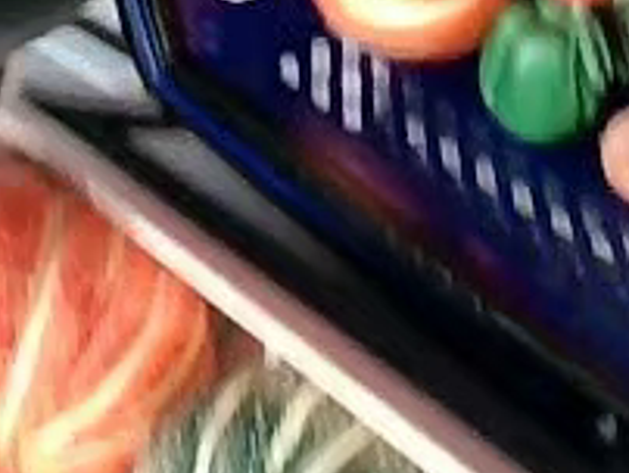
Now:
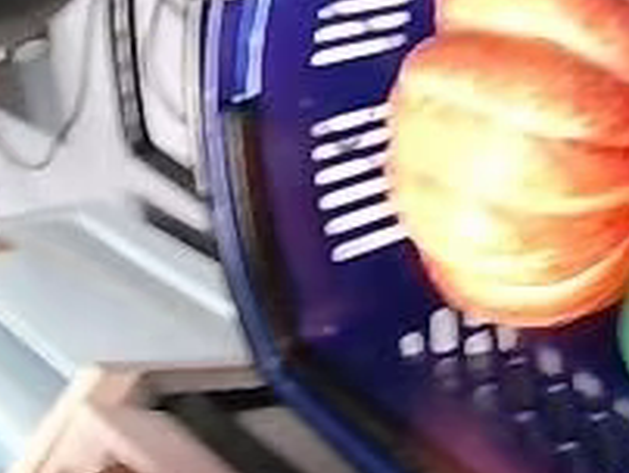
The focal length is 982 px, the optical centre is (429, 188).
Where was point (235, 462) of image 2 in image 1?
[118, 147]
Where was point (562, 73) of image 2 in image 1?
out of view
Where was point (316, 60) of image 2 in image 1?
out of view
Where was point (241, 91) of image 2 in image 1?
out of view
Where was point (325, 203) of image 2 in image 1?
out of view
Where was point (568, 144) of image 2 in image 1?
out of view
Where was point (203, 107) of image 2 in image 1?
out of view
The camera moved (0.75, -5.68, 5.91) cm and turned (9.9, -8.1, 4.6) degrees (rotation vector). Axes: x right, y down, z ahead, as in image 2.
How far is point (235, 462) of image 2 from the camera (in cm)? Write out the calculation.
Same point in image 1: (118, 147)
Lens distortion: small
Corrected for the turn = (118, 147) rotated by (-9.9, 8.1, -4.6) degrees = (268, 335)
Parallax in y = 335 - 462 = -127 px
Pixels from centre = 335 - 188 = 147 px
Depth = (focal length · move down - pixels from centre · move ahead) / parallax = (982 · (-5.68) - 147 · 5.91) / (-127) = (-5577.76 - 868.77) / (-127) = -6446.53 / (-127) = 50.8 cm
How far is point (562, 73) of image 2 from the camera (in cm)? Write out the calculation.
Same point in image 1: out of view, so can't triangulate
Estimated depth ≈ 46.0 cm
